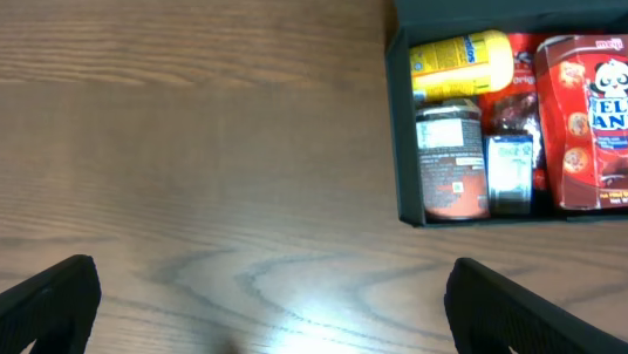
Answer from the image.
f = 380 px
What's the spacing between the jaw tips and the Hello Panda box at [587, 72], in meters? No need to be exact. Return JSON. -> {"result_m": 0.35}
